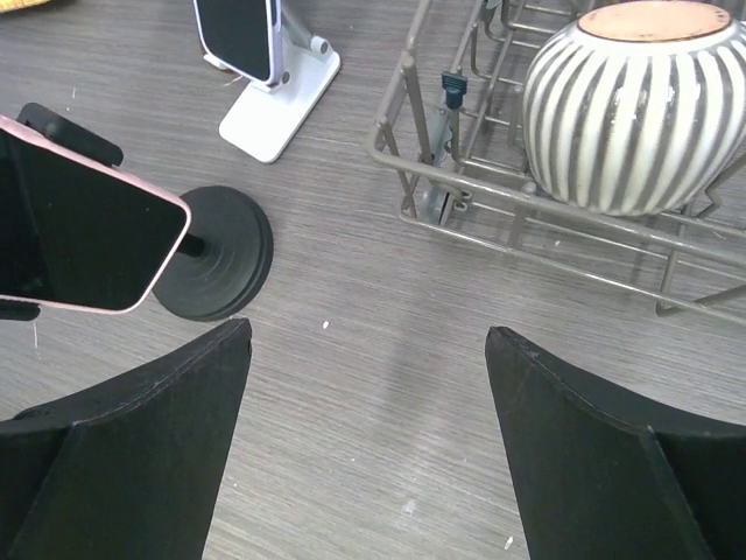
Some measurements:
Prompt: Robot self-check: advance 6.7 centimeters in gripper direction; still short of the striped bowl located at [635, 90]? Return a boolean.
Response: True

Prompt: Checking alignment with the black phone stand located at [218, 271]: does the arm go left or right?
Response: Left, I think.

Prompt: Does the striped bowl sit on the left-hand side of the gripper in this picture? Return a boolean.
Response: False

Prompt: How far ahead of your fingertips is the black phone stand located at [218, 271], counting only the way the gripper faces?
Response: 14.9 centimeters or so.

